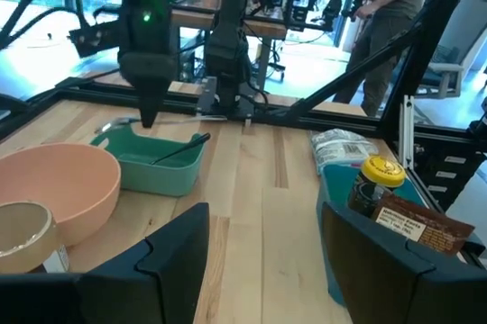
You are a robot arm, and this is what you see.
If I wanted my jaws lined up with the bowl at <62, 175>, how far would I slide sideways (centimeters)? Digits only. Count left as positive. 24.7
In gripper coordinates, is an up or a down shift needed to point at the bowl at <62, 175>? down
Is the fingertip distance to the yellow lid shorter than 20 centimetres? no
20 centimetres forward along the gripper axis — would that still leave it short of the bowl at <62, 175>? yes
